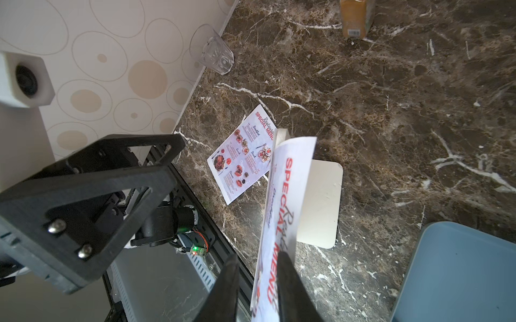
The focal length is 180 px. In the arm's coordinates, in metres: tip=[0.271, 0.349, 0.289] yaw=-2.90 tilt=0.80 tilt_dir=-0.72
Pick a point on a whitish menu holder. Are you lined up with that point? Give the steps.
Whitish menu holder: at (321, 202)
Going straight down, the gripper lands at: (333, 213)
Error right in the picture ≈ -0.019 m
Error up in the picture ≈ 0.016 m
Picture right, in the arm's axes = (cos(yaw), sin(yaw)) = (cos(-2.90), sin(-2.90)) = (-0.971, -0.239)
Picture up, in the arm's axes = (-sin(yaw), cos(yaw)) = (0.239, -0.971)
Move = error right × picture right + error up × picture up = -0.019 × (-0.971, -0.239) + 0.016 × (0.239, -0.971) = (0.022, -0.011) m
Goal = tip + move = (0.271, 0.349) + (0.022, -0.011) = (0.293, 0.338) m
Length of the move = √(0.022² + (-0.011)²) = 0.025 m
Lined up (within 0.02 m)? 0.025 ≥ 0.02, so no
